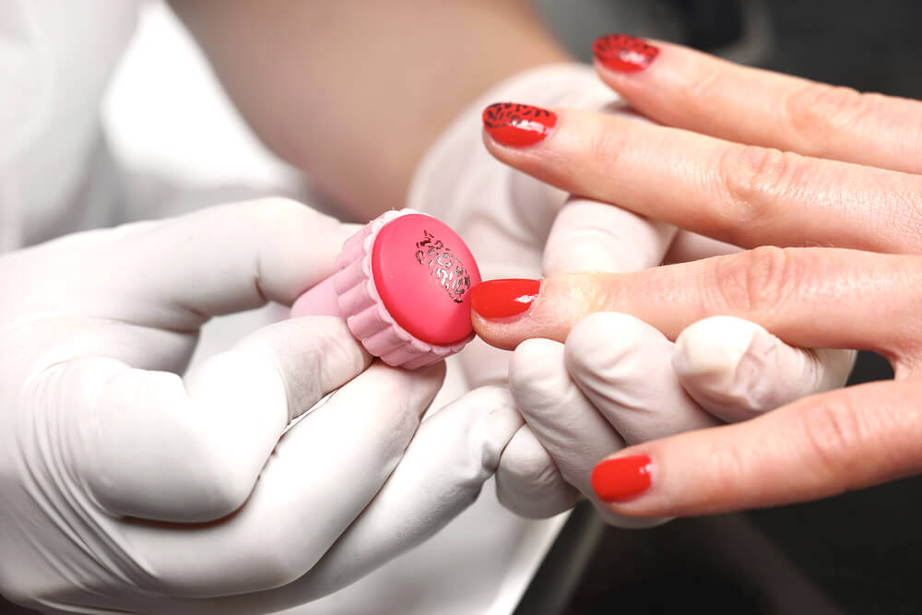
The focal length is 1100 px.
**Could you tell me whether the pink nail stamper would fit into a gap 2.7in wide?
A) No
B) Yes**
B

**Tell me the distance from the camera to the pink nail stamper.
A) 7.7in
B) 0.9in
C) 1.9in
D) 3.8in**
A

